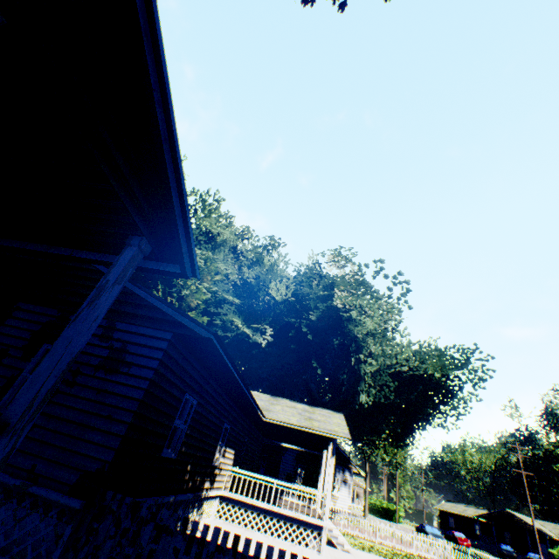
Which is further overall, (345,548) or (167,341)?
(345,548)

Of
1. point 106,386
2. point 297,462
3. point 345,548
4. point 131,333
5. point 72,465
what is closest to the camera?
point 72,465

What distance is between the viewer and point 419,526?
31906mm

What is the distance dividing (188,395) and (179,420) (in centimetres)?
841

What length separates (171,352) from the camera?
7.01 metres

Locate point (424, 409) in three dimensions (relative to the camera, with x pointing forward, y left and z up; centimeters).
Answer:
(2216, -1146, -1028)

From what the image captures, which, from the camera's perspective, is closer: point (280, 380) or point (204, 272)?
point (204, 272)

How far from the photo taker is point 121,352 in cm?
673

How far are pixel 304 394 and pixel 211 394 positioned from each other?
20.6m

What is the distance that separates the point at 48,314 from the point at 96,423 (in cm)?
360

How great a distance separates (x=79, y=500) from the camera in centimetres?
506

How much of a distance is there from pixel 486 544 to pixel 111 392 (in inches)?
2902

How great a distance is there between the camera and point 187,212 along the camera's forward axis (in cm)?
380

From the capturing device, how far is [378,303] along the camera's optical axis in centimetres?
2302

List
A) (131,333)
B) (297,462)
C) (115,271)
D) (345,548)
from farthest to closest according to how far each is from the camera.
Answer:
(297,462) > (345,548) > (131,333) > (115,271)

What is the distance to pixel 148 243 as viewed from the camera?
4.04m

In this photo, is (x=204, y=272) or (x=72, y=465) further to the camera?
(x=204, y=272)

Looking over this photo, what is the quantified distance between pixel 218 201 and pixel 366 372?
1923cm

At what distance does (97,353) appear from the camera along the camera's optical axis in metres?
6.76

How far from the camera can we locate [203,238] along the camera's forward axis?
2556cm

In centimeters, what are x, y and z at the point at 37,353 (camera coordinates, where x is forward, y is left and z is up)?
(685, 592, -181)

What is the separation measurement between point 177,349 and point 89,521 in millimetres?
3455

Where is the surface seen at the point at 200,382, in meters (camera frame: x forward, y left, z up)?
(8.99, 2.54, -3.30)
